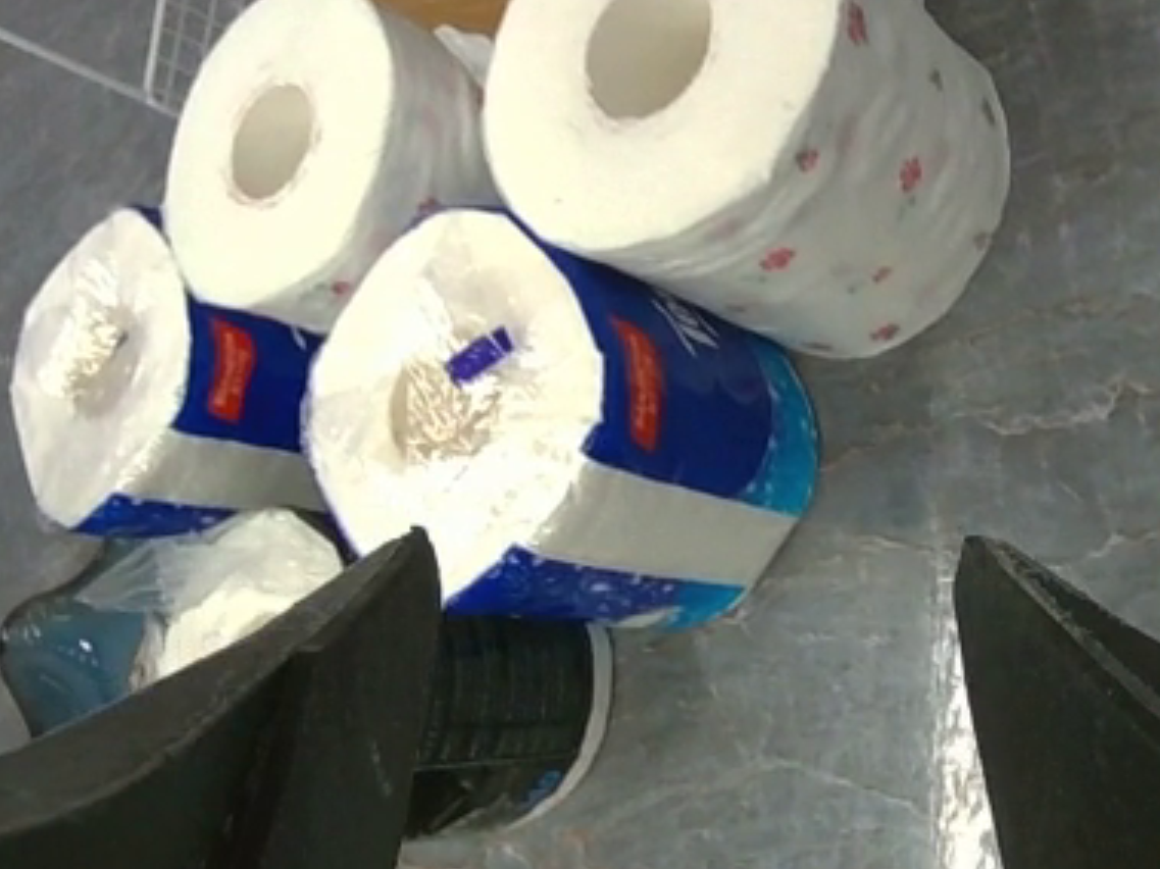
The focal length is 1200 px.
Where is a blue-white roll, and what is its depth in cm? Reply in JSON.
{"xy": [549, 411], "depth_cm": 29.1}
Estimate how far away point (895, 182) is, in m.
0.30
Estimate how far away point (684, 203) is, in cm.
27.8
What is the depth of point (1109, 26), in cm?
35.1
